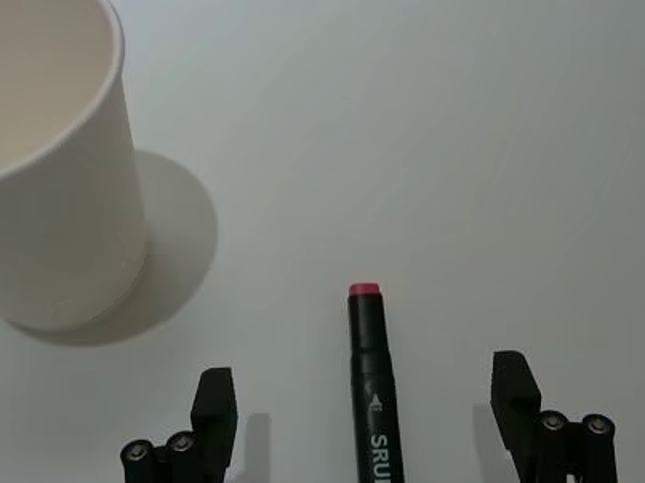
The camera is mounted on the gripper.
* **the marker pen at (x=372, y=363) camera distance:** 23.1 cm
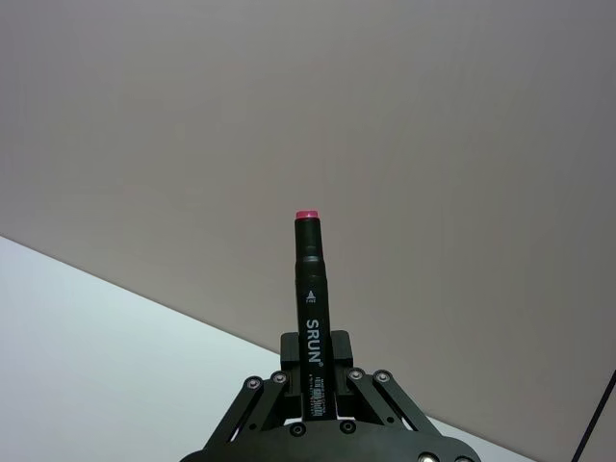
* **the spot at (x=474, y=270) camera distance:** 34.4 cm
